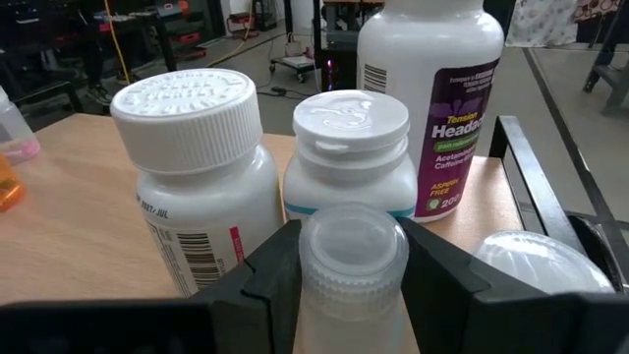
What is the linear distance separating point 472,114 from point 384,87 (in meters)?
0.041

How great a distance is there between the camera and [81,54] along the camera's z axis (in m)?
1.955

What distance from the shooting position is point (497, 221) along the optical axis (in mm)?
175

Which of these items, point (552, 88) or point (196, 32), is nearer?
point (552, 88)

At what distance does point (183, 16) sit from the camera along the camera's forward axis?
8.210 feet

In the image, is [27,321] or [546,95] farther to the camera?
[546,95]

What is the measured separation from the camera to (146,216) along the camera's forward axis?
0.103 m

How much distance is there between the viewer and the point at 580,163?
5.956 feet

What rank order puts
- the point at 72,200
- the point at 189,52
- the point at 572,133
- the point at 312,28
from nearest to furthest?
1. the point at 72,200
2. the point at 572,133
3. the point at 312,28
4. the point at 189,52

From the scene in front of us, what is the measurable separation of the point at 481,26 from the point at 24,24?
2.154 m

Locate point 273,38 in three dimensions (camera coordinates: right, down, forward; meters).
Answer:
(-0.610, -1.767, 4.058)

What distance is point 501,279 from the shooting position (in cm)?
6.4

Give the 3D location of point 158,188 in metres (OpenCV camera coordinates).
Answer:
(-0.050, 0.004, 0.098)

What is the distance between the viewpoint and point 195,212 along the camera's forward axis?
9.7cm

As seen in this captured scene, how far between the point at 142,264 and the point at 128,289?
15 millimetres

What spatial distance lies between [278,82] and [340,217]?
10.393 feet

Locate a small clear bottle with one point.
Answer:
(351, 265)

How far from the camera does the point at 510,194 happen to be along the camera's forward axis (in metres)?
0.196
